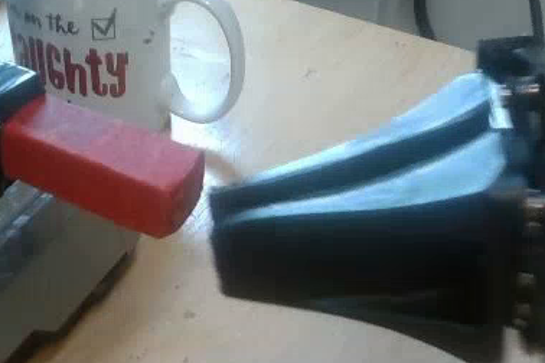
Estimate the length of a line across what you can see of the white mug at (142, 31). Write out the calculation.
Actual size ≈ 11.3 cm
Opposite edges: (10, 31), (240, 31)
Size in the image = 240 - 10 = 230 px
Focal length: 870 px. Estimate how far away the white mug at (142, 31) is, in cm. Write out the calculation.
Distance = focal length * actual size / size in the image = 870 * 11.3 / 230 = 42.7 cm
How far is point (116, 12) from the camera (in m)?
0.420
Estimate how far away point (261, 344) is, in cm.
38.0
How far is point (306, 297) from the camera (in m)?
0.204
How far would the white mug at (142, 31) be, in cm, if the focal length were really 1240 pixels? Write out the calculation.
Distance = focal length * actual size / size in the image = 1240 * 11.3 / 230 = 60.9 cm
